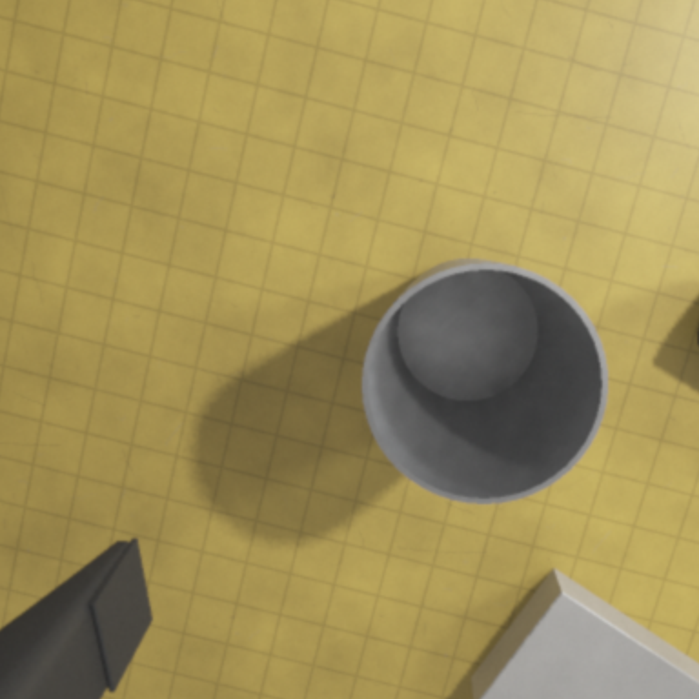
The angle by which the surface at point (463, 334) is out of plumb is 90 degrees.
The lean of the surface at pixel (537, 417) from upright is 2 degrees.
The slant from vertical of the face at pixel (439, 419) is 2 degrees.
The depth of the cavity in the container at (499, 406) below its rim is 5.8 in.
